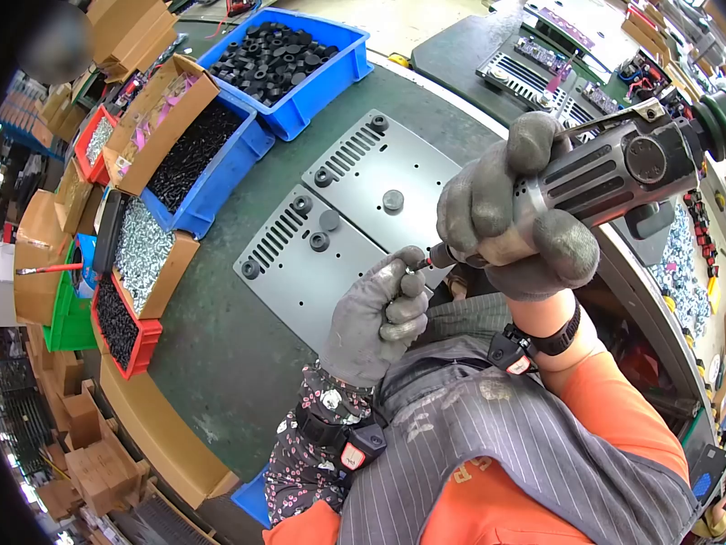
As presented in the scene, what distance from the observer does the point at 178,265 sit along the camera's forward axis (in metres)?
0.373

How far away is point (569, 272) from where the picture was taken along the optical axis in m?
0.097

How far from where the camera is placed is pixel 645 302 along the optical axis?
0.314 m

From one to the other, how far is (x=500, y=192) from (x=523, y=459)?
0.212 m

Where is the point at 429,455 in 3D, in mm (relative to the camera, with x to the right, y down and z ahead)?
(57, 168, 210)

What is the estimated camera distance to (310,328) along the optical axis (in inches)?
13.42

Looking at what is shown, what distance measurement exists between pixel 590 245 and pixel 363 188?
29.2 cm

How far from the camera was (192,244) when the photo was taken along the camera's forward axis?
0.376 meters

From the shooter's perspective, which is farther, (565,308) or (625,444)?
(565,308)

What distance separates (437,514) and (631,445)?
173mm

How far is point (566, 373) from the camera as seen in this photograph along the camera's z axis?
0.758 ft

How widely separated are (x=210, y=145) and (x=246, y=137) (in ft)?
0.334

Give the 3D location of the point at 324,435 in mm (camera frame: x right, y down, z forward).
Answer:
(-43, 162, 245)

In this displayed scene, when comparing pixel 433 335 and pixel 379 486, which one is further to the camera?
pixel 433 335

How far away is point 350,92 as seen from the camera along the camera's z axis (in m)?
0.385

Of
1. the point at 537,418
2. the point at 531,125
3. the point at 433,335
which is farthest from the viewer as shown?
the point at 433,335

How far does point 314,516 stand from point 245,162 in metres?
0.461

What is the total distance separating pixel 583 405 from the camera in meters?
0.186

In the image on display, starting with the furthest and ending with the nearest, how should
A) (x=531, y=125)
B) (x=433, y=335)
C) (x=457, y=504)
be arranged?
(x=433, y=335)
(x=457, y=504)
(x=531, y=125)

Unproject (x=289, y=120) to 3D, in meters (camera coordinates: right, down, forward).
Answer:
(-0.112, -0.221, 0.357)

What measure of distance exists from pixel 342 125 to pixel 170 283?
368mm

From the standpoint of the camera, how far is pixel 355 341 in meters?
0.228
